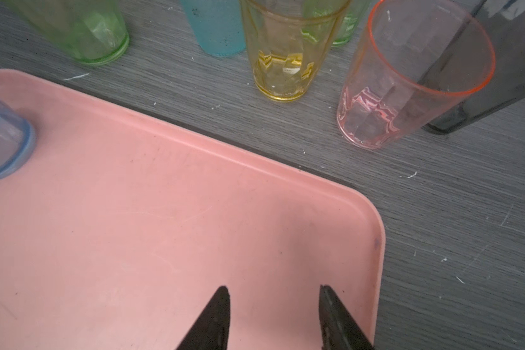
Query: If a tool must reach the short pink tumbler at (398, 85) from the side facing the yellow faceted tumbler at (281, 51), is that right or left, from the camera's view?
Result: left
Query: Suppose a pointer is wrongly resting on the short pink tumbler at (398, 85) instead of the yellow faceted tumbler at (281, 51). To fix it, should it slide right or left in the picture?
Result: left
